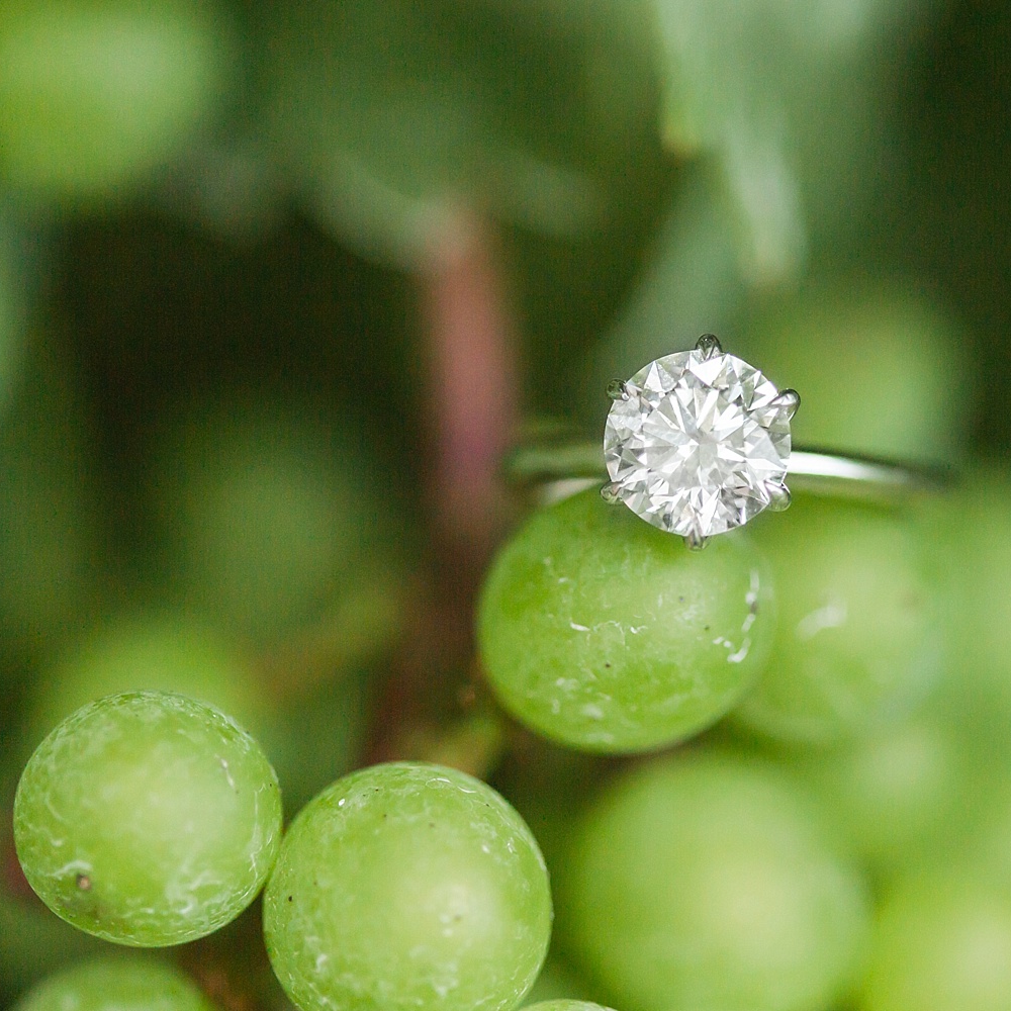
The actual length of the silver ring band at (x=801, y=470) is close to 2 cm.
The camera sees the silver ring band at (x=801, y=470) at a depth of 9 cm.
